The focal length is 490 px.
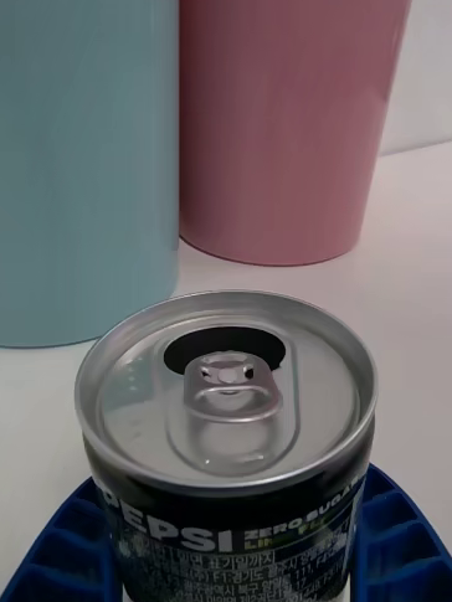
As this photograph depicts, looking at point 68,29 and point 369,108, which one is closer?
point 68,29

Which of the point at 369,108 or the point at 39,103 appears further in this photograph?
the point at 369,108

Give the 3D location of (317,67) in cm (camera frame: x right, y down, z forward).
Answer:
(5.1, -13.1, 27.4)

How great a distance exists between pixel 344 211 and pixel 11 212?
0.215 metres

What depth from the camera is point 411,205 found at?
1.463ft

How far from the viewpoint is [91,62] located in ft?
0.660

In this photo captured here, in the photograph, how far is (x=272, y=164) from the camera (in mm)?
306

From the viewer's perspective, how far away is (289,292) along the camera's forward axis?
1.039 ft

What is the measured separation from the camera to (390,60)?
297mm

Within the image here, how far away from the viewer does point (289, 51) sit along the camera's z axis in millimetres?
268

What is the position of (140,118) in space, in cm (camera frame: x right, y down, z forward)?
(-3.9, -8.5, 22.9)

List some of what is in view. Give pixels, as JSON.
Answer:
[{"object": "aluminum can", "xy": [227, 471]}]

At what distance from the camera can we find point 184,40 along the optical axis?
0.919ft

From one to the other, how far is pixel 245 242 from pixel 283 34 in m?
0.130

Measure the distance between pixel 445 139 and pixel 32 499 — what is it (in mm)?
647

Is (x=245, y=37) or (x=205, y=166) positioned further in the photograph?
(x=205, y=166)

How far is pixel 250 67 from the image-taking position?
0.275 m

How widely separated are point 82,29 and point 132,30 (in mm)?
23
